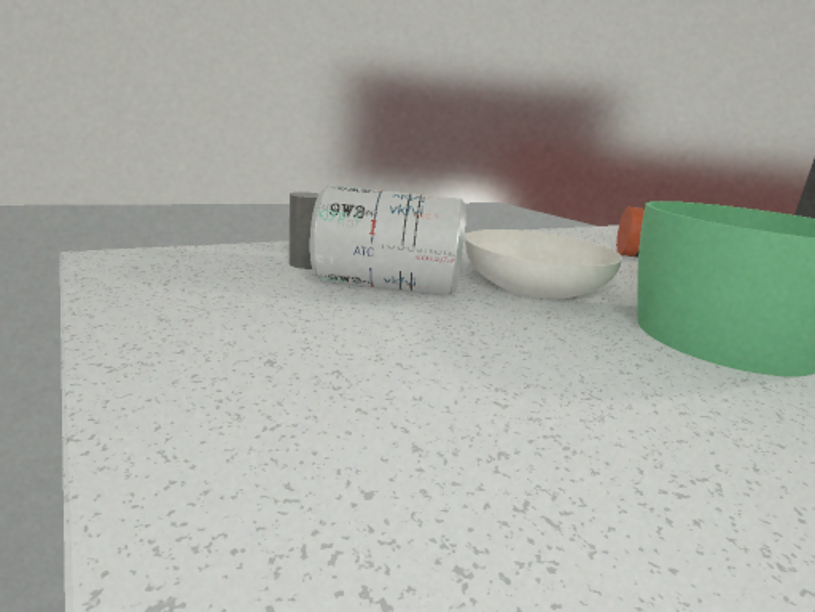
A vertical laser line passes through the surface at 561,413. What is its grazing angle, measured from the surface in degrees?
about 90°
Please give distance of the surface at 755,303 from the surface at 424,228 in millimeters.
about 205 mm
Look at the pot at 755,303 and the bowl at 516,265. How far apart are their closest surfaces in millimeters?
about 17 mm
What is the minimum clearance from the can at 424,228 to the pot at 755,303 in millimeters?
about 122 mm
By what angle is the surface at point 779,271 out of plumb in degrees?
about 6°
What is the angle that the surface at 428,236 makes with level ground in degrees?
about 69°
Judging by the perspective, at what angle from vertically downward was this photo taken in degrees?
about 70°
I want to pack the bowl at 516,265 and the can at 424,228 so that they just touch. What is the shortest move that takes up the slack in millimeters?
about 7 mm
